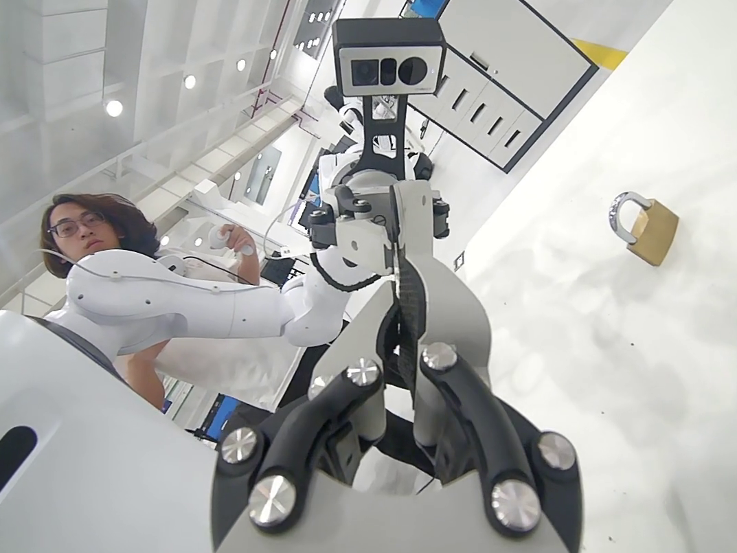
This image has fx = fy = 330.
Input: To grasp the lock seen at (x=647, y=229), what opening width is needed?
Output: approx. 4.5 centimeters
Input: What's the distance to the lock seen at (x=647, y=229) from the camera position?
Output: approx. 25.2 centimeters
